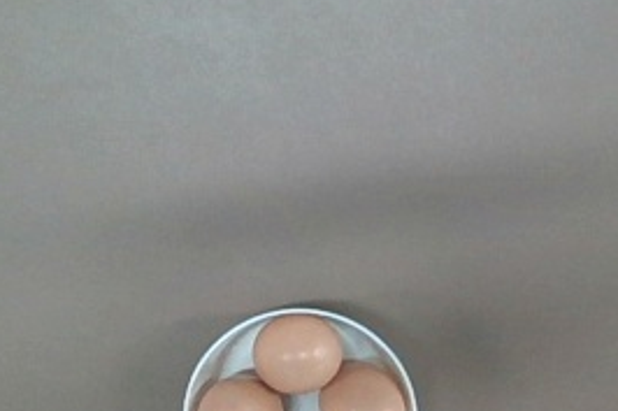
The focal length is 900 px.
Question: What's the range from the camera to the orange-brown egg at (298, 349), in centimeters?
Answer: ~45.3 centimeters

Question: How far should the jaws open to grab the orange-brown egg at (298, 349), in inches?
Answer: ~1.7 inches

